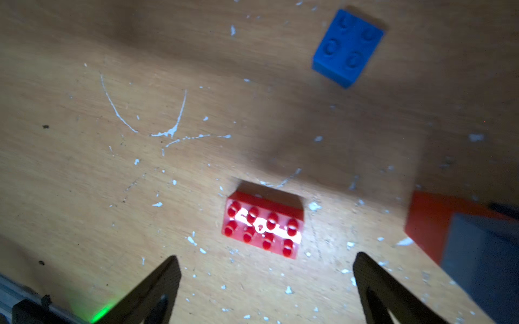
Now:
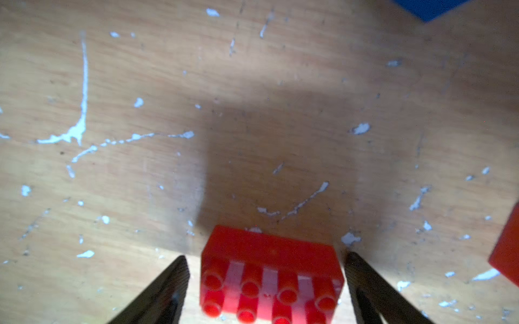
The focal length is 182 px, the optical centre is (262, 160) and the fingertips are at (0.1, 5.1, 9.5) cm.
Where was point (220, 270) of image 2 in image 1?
[236, 206]
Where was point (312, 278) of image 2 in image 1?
[284, 218]
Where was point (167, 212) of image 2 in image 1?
[209, 180]
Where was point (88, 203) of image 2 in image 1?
[167, 171]
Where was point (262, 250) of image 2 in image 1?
[261, 203]
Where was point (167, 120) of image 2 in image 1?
[218, 128]
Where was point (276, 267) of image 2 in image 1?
[267, 209]
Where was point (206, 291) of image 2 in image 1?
[227, 219]
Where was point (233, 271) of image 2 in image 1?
[243, 209]
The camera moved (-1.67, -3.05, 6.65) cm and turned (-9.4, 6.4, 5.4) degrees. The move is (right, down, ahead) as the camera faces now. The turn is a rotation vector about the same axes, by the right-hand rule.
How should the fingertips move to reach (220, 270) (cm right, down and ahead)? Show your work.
Same point in image 1: (236, 206)
Lens distortion: small
Without the rotation = (236, 206) rotated by (9.4, -6.4, -5.4) degrees = (219, 179)
Shift in y = 179 - 270 = -91 px
Pixels from centre = 179 - 160 = 19 px
Depth = (focal length × move down - pixels from centre × move ahead) / shift = (182 × (-3.05) - 19 × 6.65) / (-91) = (-555.1 - 126.35) / (-91) = -681.45 / (-91) = 7.5 cm
Right of the camera ≈ -1.7 cm
Down from the camera ≈ 4.2 cm
Offset = (right, down, depth) - fingertips = (-1.7, 4.2, 7.5) - (0.1, 5.1, 9.5) = (-1.8, -0.9, -2.0) cm
Is that point where the fingertips would close? maybe
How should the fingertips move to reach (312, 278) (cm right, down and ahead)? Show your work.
Same point in image 1: (284, 218)
Lens distortion: small
Without the rotation = (284, 218) rotated by (9.4, -6.4, -5.4) degrees = (267, 185)
Shift in y = 185 - 278 = -93 px
Pixels from centre = 185 - 160 = 25 px
Depth = (focal length × move down - pixels from centre × move ahead) / shift = (182 × (-3.05) - 25 × 6.65) / (-93) = (-555.1 - 166.25) / (-93) = -721.35 / (-93) = 7.8 cm
Right of the camera ≈ 2.1 cm
Down from the camera ≈ 4.7 cm
Offset = (right, down, depth) - fingertips = (2.1, 4.7, 7.8) - (0.1, 5.1, 9.5) = (2.0, -0.4, -1.7) cm
Is that point where the fingertips would close? maybe
